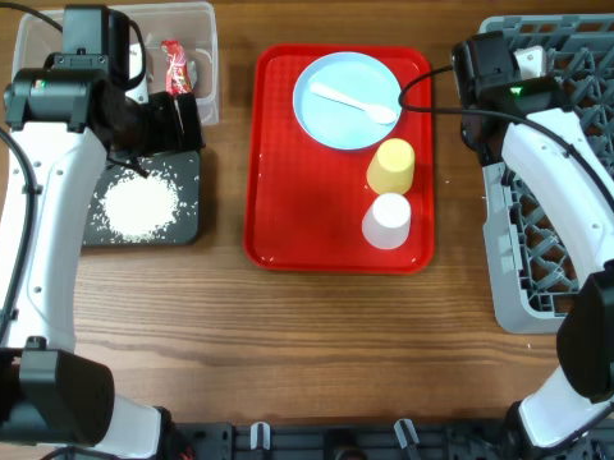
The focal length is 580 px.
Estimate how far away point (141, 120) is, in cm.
60.8
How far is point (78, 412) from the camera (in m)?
0.43
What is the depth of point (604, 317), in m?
0.43
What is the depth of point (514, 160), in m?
0.57
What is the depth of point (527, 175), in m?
0.56
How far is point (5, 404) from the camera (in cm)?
44.5
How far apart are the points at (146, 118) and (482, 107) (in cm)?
35.0
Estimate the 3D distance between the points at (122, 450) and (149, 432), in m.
0.06
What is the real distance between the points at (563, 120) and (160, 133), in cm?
42.1
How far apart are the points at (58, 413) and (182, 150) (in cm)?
32.9
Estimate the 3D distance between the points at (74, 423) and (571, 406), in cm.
44.7
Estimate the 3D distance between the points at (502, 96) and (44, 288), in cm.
44.1
